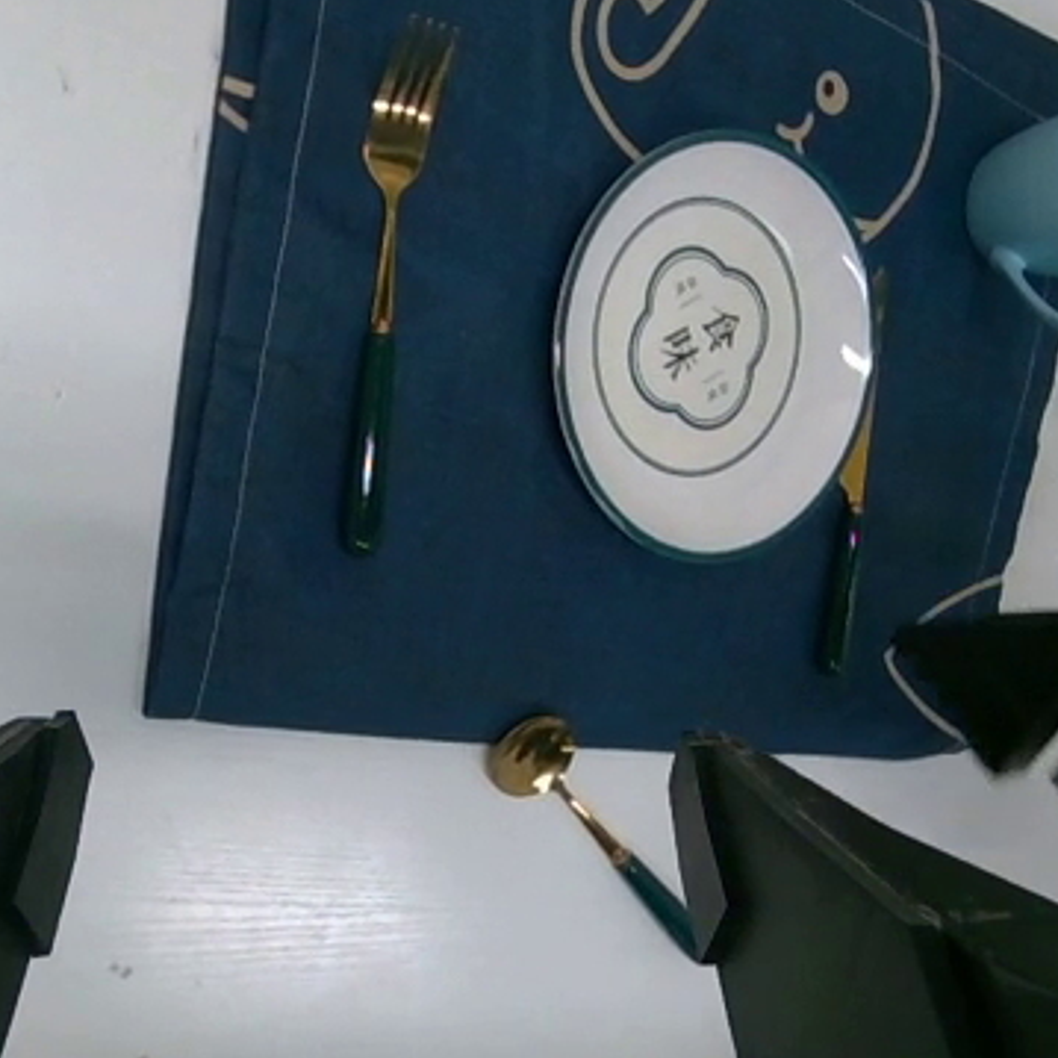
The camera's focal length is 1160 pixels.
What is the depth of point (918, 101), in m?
0.54
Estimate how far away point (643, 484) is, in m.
0.50
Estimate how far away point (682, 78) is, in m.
0.47
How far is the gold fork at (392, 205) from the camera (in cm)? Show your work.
Actual span ~ 18.3 cm
Opposite edges: (344, 520), (421, 19)
Span in the image = sqrt((421 - 344)**2 + (520 - 19)**2) = 507 px
Depth = focal length * actual span / span in the image = 1160 * 18.3 / 507 = 41.9 cm
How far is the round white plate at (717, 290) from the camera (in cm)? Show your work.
Actual span ~ 17.8 cm
Opposite edges: (713, 134), (713, 555)
Span in the image = 555 - 134 = 421 px
Depth = focal length * actual span / span in the image = 1160 * 17.8 / 421 = 49.0 cm
